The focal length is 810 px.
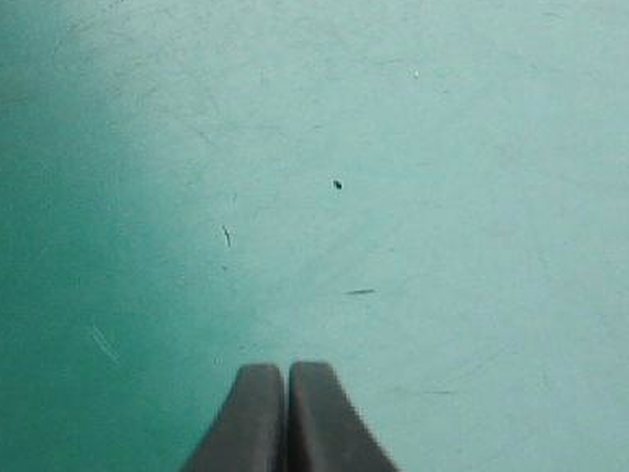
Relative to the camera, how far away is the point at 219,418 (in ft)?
0.316

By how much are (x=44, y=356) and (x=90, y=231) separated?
4.7 centimetres

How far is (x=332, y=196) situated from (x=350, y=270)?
0.095ft

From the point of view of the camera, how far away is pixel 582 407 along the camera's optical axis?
0.241 meters

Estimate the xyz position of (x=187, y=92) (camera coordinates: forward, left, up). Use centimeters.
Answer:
(30.8, 4.9, 5.6)

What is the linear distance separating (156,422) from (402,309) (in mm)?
85

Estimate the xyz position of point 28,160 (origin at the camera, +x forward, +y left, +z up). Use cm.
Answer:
(29.9, 10.7, 2.8)

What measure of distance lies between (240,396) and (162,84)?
0.226m

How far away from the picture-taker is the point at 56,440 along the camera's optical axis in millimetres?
249

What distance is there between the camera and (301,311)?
0.262 meters

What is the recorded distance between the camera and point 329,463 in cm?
8.8

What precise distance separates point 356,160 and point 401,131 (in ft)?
0.065

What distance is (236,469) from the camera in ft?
0.284

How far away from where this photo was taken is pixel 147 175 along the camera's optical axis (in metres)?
0.292

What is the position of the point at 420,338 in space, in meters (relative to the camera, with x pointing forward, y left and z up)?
(0.254, -0.033, -0.032)

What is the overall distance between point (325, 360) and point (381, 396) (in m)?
0.020

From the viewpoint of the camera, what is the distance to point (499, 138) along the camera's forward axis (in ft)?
0.939

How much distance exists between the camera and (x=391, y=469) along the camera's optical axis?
8.8cm
